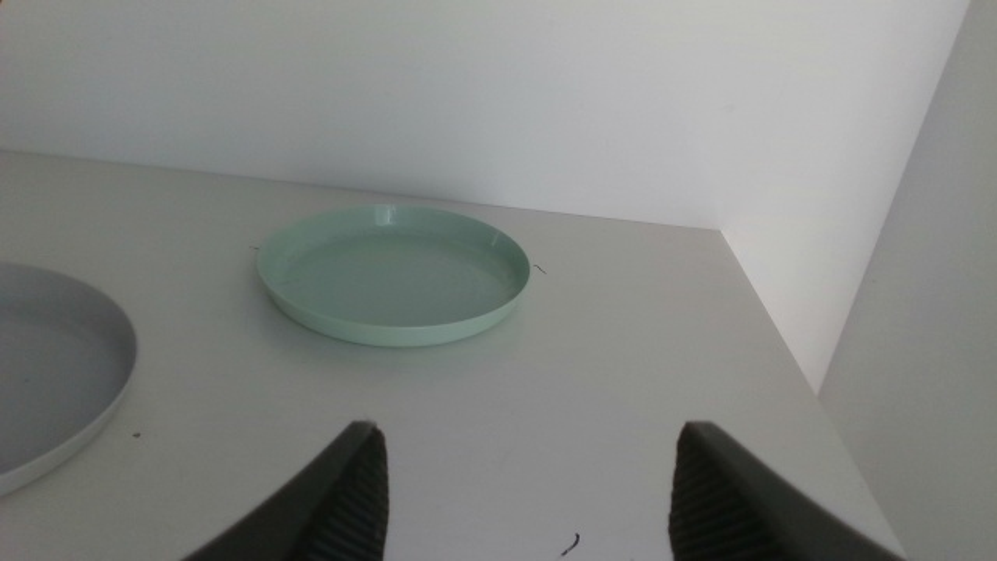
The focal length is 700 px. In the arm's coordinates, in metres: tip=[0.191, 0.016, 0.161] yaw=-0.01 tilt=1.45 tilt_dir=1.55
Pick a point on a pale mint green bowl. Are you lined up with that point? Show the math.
Pale mint green bowl: pixel (393, 275)
Going straight down, the gripper lands: below the image
Gap right in the image ≈ -0.070 m
Gap up in the image ≈ 0.354 m
Image right, in the arm's axes = (cos(yaw), sin(yaw)) = (cos(-0.01), sin(-0.01)) = (1.000, -0.010)
Image up, in the arm's axes = (-sin(yaw), cos(yaw)) = (0.010, 1.000)
Move = gap right × image right + gap up × image up = -0.070 × (1.000, -0.010) + 0.354 × (0.010, 1.000) = (-0.066, 0.355) m
New position = tip + move = (0.191, 0.016) + (-0.066, 0.355) = (0.125, 0.371) m
Distance to move = √((-0.066)² + 0.355²) = 0.361 m
Lined up (within 0.02 m)? 0.361 ≥ 0.02, so no
